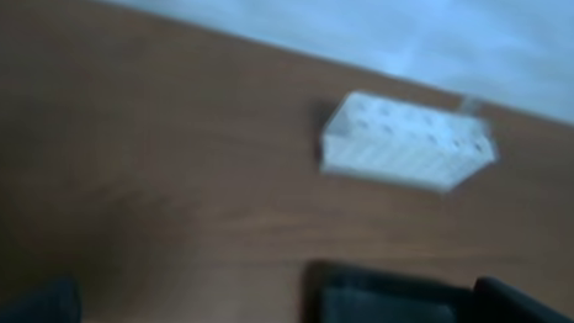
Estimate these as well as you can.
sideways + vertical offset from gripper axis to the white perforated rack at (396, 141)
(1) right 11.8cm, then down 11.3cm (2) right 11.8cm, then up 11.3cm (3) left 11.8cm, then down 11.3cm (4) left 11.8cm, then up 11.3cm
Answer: (1)
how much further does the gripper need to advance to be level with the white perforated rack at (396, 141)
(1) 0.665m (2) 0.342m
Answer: (2)
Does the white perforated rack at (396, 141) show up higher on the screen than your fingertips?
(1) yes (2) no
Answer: (1)
